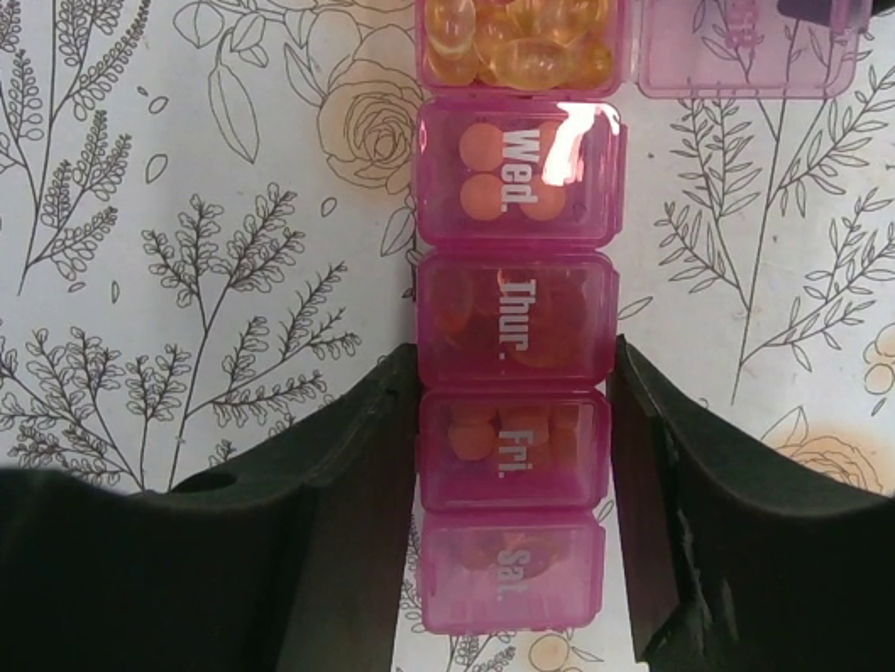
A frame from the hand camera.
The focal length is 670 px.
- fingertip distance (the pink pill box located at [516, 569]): 4.5 centimetres
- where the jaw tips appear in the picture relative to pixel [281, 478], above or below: above
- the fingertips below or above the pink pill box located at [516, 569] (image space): above
